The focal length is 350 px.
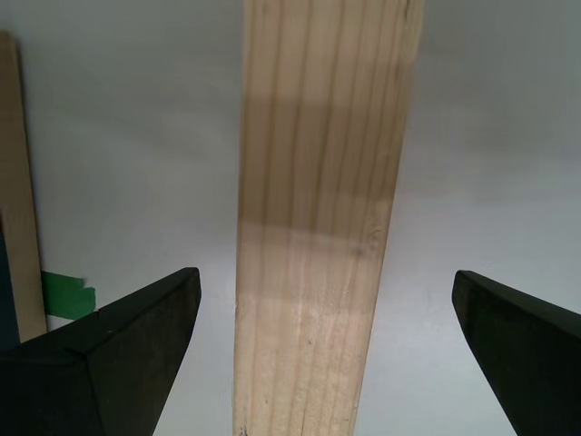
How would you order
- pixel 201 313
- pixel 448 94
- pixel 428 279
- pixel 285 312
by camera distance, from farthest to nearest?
pixel 201 313 → pixel 428 279 → pixel 448 94 → pixel 285 312

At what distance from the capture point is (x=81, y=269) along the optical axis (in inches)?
6.85

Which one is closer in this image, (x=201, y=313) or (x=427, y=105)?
(x=427, y=105)

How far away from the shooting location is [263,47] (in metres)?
0.073

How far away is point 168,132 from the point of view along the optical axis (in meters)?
0.148

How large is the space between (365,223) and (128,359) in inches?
2.25

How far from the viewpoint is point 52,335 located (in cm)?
6.4

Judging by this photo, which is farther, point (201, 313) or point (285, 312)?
point (201, 313)

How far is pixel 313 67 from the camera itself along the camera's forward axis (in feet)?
0.241

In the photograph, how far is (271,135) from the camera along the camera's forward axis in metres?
0.078

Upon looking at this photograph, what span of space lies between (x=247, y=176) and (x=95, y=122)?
0.352ft

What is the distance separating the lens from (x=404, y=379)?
168mm

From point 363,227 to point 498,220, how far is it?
88 millimetres

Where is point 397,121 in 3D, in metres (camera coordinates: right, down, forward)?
(0.021, -0.021, 0.075)

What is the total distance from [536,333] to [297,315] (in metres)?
0.053

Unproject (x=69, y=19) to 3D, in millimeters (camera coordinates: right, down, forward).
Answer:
(-91, -80, 140)

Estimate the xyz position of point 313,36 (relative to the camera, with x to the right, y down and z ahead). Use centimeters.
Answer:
(0.3, -3.7, 7.2)

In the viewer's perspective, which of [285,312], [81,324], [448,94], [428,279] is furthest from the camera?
[428,279]

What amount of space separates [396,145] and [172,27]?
108 millimetres

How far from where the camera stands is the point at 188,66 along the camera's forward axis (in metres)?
0.139

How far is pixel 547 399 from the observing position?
0.072 metres

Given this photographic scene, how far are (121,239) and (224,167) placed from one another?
0.063m
